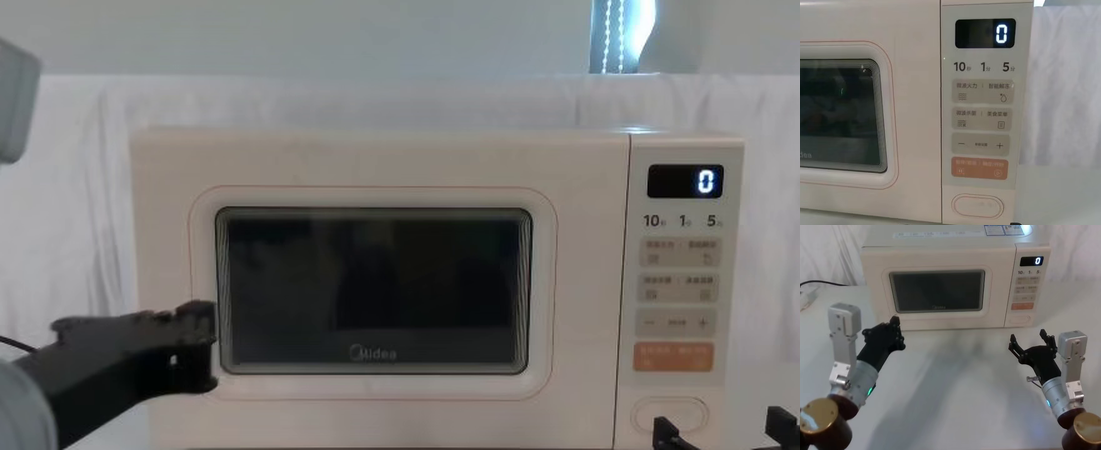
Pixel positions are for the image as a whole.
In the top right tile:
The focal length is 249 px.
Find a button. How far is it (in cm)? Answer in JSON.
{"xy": [978, 206], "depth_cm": 27.6}
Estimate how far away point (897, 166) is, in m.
0.278
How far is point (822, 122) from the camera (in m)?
0.282
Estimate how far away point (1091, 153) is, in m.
0.547
